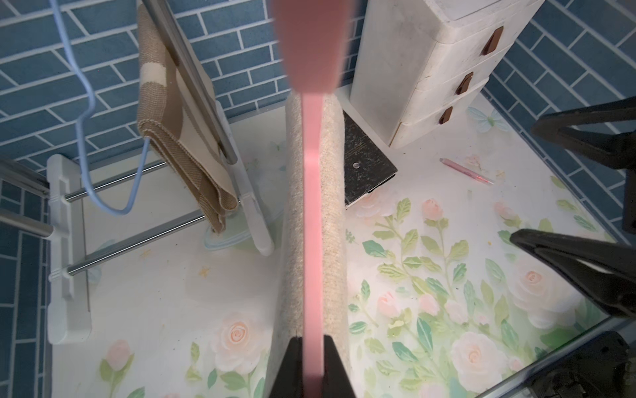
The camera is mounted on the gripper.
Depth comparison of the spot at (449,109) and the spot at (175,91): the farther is the spot at (449,109).
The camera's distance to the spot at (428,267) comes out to 18 in.
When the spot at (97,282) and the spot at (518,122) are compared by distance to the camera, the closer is the spot at (97,282).
